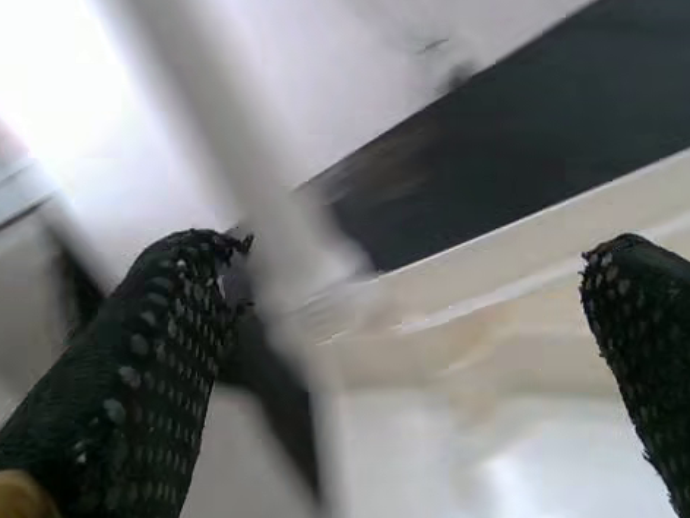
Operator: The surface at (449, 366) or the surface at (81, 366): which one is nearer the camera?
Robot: the surface at (81, 366)
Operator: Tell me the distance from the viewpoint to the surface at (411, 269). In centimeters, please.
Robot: 30.6 centimeters
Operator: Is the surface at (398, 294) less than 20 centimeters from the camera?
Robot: no
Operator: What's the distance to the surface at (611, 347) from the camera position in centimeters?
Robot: 9.2 centimeters
